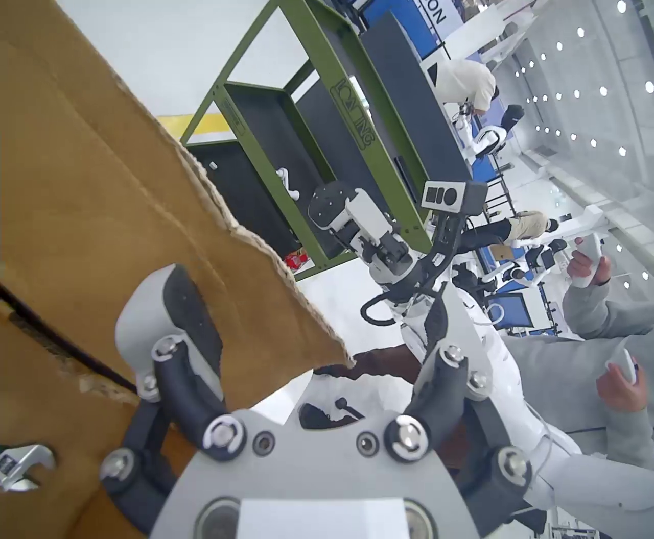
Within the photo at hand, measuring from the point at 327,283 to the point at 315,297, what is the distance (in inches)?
6.81

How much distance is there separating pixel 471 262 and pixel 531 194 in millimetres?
3133

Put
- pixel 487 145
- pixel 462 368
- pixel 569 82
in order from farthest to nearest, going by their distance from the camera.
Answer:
1. pixel 569 82
2. pixel 487 145
3. pixel 462 368

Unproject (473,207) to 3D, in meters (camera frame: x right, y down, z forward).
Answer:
(0.161, -0.066, 0.248)

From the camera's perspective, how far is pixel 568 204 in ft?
15.29

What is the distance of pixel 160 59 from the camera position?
1108 mm

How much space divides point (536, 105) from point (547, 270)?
3776 mm

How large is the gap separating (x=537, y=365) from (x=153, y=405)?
90.2 cm

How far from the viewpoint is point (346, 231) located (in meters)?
0.31

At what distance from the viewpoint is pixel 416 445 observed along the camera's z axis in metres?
0.06

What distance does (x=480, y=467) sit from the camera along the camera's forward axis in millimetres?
66

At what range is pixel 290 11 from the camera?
53.5cm

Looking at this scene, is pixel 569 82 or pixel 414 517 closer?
pixel 414 517

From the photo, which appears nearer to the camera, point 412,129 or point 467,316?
point 467,316

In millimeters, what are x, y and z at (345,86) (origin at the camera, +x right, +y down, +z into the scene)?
(63, -435, 555)

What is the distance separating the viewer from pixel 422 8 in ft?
12.20

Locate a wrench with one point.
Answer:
[20, 467]

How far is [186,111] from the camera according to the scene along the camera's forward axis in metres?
1.14
